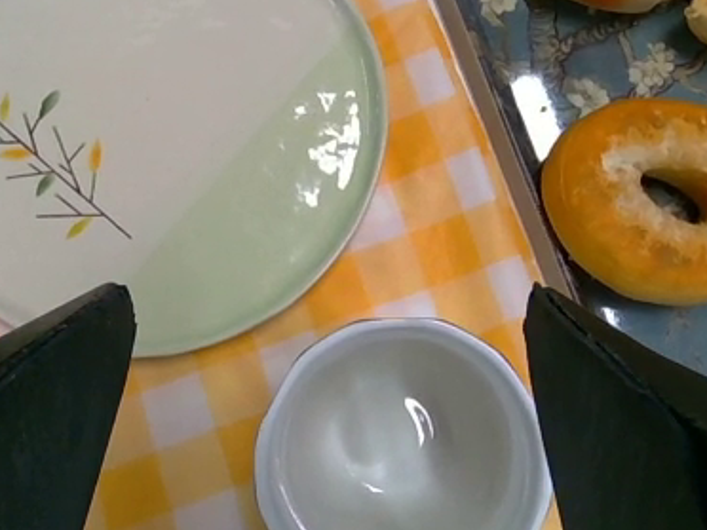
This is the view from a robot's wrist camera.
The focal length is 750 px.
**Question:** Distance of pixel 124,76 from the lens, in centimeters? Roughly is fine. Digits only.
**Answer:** 33

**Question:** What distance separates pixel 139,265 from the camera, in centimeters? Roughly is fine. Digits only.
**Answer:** 32

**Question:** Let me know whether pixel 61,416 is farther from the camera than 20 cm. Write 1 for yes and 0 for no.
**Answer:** 0

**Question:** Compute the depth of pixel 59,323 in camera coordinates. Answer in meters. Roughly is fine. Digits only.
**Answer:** 0.12

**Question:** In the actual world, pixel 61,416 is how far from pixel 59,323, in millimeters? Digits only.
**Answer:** 14

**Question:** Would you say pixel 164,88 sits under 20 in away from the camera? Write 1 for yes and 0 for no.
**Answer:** 1

